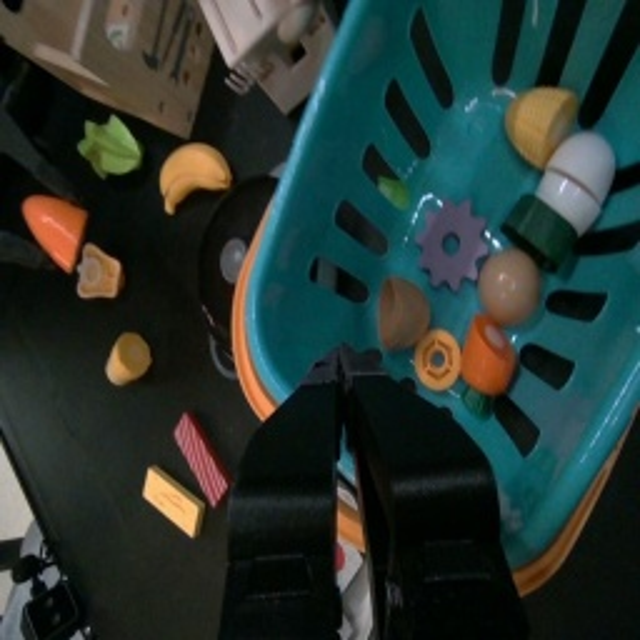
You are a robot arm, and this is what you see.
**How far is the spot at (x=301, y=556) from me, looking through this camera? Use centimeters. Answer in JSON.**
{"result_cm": 7.1}

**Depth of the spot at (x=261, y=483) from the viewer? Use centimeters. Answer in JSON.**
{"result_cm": 7.3}

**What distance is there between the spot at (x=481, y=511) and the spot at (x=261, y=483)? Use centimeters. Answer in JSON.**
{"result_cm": 4.0}

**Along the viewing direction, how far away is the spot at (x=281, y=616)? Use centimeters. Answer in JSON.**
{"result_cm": 6.5}

